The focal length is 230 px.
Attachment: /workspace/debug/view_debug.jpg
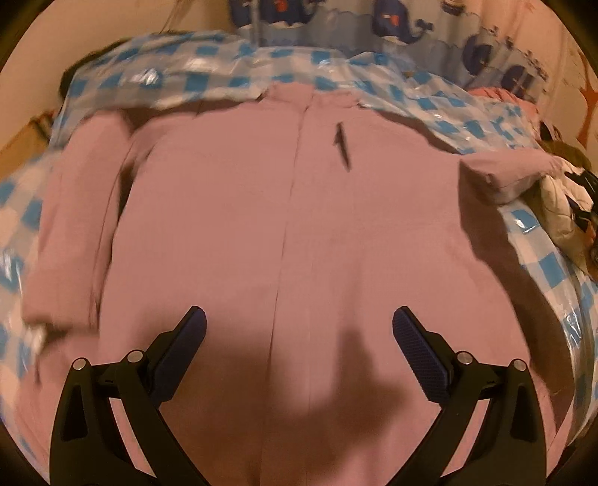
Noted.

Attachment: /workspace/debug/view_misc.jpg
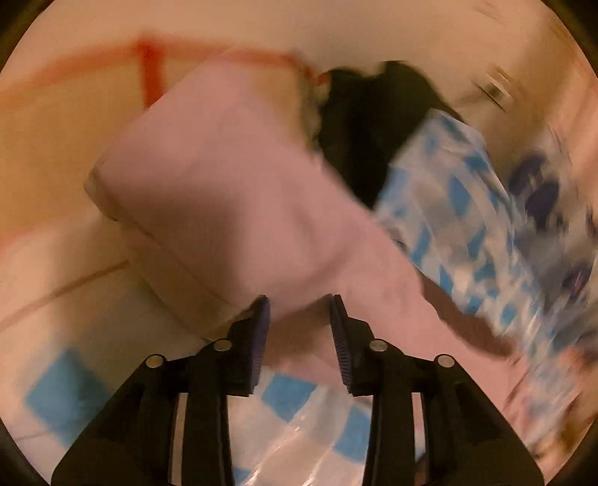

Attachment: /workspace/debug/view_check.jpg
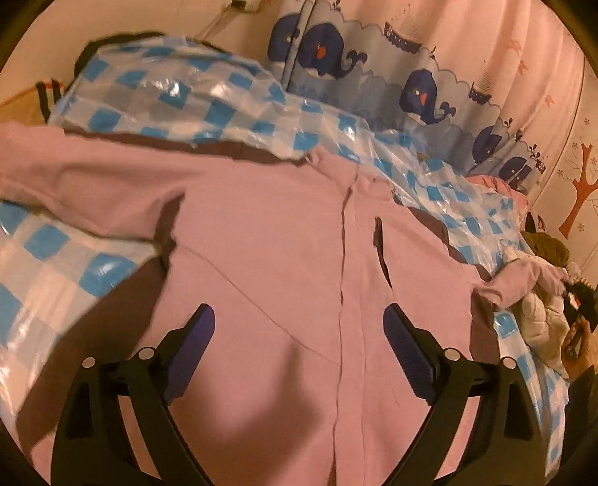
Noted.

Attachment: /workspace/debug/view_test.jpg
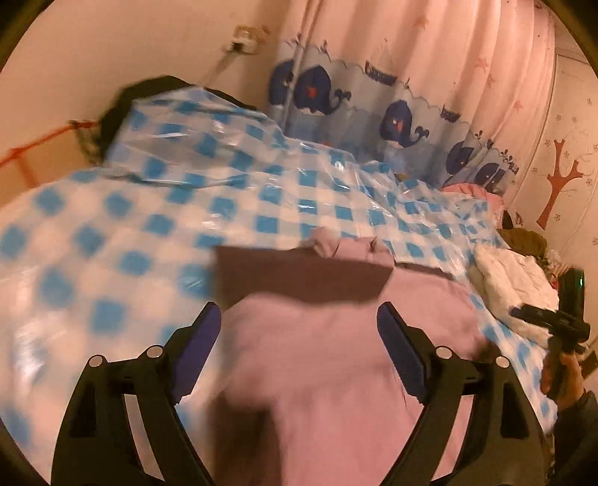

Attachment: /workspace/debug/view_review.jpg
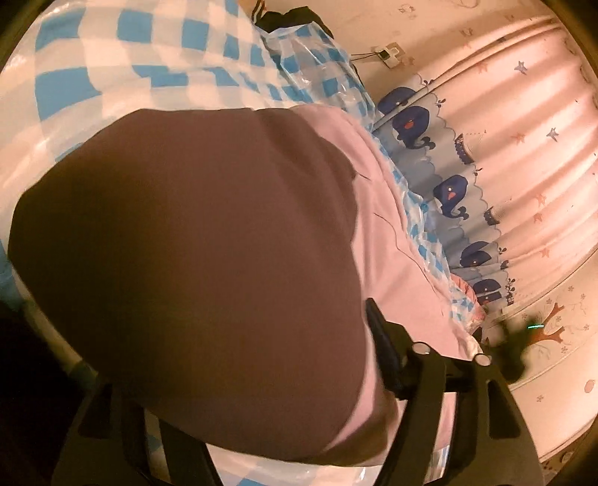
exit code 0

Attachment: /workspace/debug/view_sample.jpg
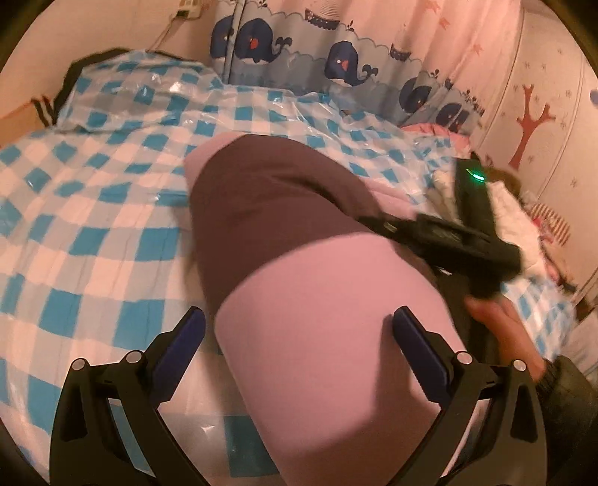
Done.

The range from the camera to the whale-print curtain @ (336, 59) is 75.3 cm.
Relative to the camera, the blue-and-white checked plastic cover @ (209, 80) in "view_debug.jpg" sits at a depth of 41.0 cm.
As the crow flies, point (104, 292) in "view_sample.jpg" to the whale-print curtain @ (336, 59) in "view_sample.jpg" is 109.2 cm.
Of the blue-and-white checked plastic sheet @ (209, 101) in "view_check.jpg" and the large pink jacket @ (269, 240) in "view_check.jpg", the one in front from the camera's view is the large pink jacket.
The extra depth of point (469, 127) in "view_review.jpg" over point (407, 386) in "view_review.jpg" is 72.9 cm.
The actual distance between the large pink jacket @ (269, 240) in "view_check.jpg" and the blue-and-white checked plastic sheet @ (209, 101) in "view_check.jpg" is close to 34.9 cm.
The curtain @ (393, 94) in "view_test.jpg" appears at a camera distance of 78.2 cm.
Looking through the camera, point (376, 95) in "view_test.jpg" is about 83.4 cm away.
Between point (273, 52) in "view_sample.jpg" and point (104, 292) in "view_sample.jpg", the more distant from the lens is point (273, 52) in "view_sample.jpg".
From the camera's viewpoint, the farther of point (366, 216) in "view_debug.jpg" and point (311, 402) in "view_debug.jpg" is point (366, 216) in "view_debug.jpg".
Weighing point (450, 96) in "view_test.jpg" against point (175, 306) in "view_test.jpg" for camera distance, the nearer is point (175, 306) in "view_test.jpg".
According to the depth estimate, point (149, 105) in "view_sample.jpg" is 44.2 cm from the camera.
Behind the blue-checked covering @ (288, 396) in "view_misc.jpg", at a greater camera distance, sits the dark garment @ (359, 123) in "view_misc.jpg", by 12.6 cm.
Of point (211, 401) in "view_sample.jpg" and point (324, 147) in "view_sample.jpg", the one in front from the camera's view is point (211, 401) in "view_sample.jpg".
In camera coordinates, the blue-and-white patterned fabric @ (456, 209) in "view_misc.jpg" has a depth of 26.9 cm.
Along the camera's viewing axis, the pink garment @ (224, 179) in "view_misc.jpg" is 12.9 cm out.
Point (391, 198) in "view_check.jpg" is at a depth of 44.4 cm.
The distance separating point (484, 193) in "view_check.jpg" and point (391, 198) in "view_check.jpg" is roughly 80.6 cm.
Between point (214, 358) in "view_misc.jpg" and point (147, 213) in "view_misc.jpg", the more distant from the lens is point (147, 213) in "view_misc.jpg".
